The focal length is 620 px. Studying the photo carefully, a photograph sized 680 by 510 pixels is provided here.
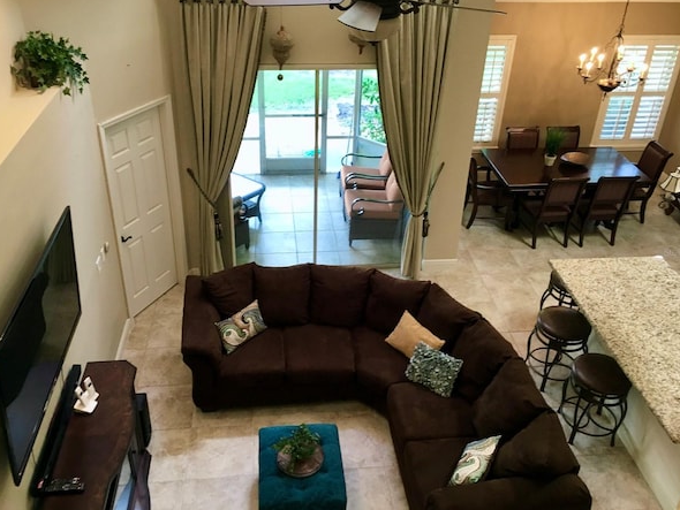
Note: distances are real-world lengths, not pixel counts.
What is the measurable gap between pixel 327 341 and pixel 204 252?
6.76 ft

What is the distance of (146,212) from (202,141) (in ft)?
2.95

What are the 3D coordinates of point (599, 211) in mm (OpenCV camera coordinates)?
(3342, -563, 7937)

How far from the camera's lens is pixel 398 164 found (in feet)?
21.2

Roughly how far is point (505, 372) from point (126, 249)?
3.67m

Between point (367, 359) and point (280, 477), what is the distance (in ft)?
4.49

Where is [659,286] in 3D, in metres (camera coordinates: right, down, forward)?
(2.78, 0.27, 5.36)

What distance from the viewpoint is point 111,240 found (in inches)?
220

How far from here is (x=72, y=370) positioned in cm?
437

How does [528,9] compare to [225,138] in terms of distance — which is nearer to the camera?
[225,138]

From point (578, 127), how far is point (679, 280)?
4.14 m

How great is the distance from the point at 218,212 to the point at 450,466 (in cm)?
371

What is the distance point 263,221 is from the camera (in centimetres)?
709

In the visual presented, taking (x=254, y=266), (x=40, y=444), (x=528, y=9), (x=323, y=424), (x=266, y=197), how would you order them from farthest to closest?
(x=528, y=9) > (x=266, y=197) > (x=254, y=266) > (x=323, y=424) > (x=40, y=444)

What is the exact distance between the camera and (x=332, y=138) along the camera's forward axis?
6674 millimetres

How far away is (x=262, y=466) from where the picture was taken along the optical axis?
14.0 feet

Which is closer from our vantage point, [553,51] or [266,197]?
[266,197]

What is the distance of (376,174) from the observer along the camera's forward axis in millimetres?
6915

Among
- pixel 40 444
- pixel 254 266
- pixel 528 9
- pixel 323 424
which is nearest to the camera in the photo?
pixel 40 444

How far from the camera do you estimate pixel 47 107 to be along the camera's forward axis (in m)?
4.00

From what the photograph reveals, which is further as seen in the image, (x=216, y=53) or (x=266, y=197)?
(x=266, y=197)

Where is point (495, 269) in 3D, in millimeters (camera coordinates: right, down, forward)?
(1855, 179, 7387)

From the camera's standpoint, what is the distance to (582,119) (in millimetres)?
9123
